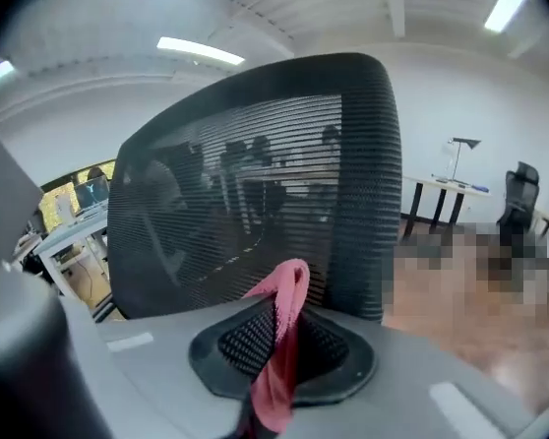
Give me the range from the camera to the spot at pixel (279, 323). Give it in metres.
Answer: 0.088
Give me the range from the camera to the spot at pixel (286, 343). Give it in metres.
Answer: 0.087
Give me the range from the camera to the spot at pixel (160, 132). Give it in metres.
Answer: 0.191
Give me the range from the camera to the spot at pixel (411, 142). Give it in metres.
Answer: 1.311
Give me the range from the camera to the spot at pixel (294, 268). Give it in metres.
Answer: 0.096
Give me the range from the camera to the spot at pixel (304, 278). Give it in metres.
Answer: 0.094
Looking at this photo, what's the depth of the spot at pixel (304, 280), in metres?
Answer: 0.094
